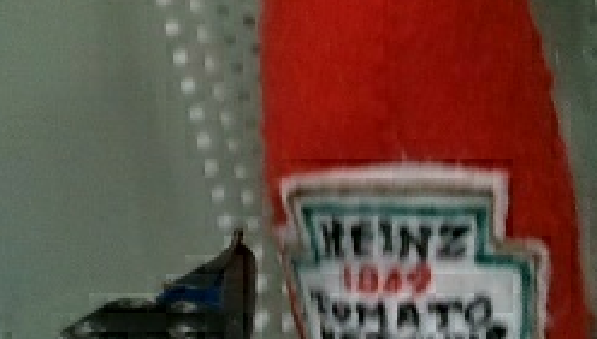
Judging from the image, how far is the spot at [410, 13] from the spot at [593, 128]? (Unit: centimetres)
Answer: 7.4 centimetres
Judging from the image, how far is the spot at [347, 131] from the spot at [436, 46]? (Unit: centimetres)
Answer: 2.5 centimetres
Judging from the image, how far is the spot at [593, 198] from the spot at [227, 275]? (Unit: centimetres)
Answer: 11.3 centimetres
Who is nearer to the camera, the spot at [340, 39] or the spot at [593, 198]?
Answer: the spot at [340, 39]
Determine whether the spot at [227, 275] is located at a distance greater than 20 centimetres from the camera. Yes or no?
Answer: no
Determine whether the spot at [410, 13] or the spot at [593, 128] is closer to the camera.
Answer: the spot at [410, 13]
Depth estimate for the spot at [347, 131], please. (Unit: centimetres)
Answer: 15.7 centimetres
